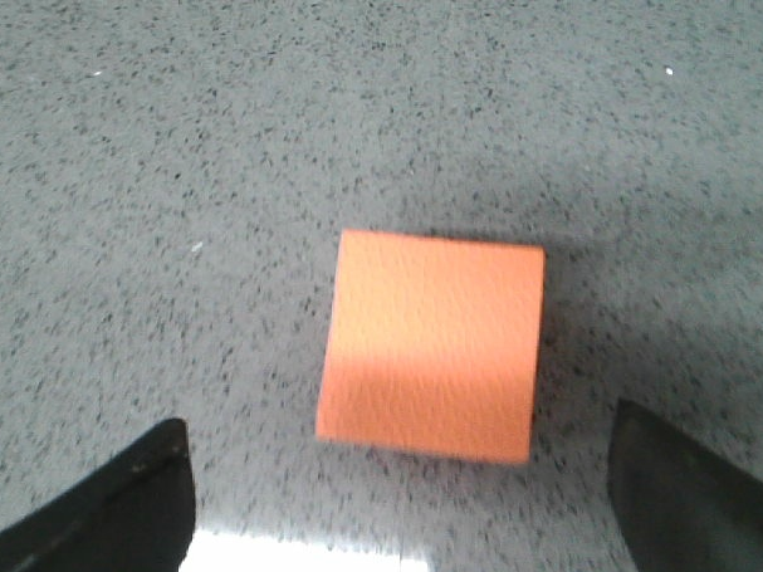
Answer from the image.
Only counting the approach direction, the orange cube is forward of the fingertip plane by 63 mm.
